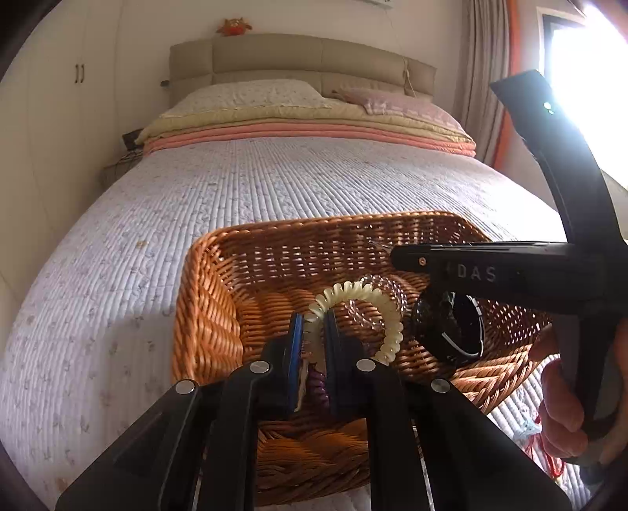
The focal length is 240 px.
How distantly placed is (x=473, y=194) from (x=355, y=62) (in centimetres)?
129.6

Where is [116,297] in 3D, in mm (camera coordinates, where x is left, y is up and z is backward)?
(213, -41, -195)

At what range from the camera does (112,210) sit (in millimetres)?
348

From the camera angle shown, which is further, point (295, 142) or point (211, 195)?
point (295, 142)

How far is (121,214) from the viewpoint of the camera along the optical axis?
335mm

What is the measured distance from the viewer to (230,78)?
42.33 inches

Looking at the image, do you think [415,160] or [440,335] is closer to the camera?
[440,335]

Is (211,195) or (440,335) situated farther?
(211,195)

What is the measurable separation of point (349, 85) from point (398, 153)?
84.2 centimetres

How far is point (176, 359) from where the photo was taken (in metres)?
0.099

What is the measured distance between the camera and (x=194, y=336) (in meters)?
0.111

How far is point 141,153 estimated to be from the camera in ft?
3.539

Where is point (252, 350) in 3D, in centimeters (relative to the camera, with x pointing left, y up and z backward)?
(4.4, -6.6, -16.4)

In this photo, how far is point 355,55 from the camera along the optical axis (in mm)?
1147

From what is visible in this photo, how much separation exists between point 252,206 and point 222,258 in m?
0.196

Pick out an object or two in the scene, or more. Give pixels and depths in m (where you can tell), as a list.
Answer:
- red string (549,460)
- purple spiral tie (318,389)
- brown wicker basket (275,252): 0.203 m
- black watch (451,330): 0.143 m
- pale quilted cover (275,185): 0.437 m
- cream spiral hair tie (377,303)

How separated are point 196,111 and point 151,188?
22.15 inches

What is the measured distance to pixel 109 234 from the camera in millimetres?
284
